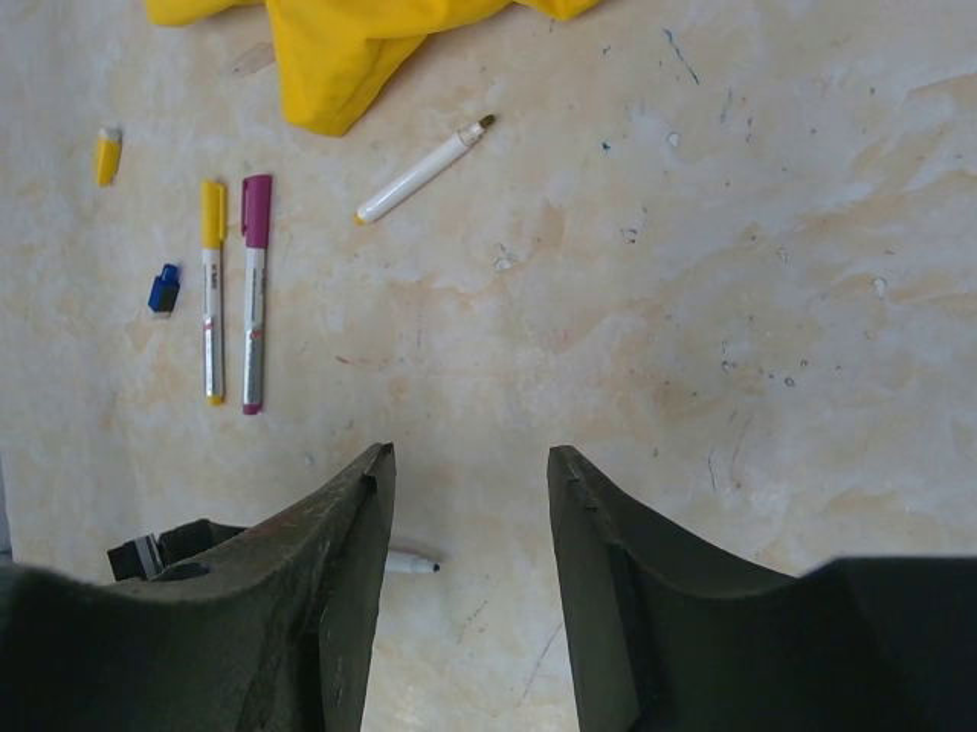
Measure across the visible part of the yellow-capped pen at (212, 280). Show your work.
Actual size ≈ 13.8 cm
Edges: (212, 182), (212, 404)
Size in the image = 404 - 182 = 222 px
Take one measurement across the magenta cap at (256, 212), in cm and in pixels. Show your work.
Actual size ≈ 3.9 cm
Edges: (256, 176), (256, 247)
Size in the image = 247 - 176 = 71 px
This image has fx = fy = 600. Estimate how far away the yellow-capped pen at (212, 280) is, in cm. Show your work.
Depth = focal length · actual size / size in the image = 600 · 13.8 / 222 = 37.3 cm
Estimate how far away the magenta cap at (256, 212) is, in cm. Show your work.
Depth = focal length · actual size / size in the image = 600 · 3.9 / 71 = 33.0 cm
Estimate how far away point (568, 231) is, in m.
0.24
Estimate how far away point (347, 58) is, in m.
0.25
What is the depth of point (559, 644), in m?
0.26
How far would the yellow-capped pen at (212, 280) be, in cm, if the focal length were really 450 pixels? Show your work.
Depth = focal length · actual size / size in the image = 450 · 13.8 / 222 = 28.0 cm
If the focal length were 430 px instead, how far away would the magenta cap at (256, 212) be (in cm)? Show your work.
Depth = focal length · actual size / size in the image = 430 · 3.9 / 71 = 23.6 cm
